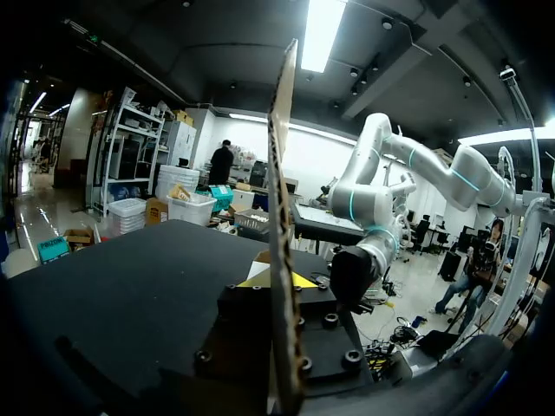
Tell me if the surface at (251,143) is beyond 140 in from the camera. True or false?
true

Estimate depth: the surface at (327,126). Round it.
The surface at (327,126) is at a depth of 436 cm.

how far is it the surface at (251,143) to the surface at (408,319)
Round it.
Measured point to point, the surface at (251,143) and the surface at (408,319) are 519 cm apart.

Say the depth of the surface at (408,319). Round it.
Seen from the camera, the surface at (408,319) lies at a depth of 128 cm.

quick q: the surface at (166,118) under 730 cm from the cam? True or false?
true

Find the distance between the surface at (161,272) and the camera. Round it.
The depth of the surface at (161,272) is 34 cm.

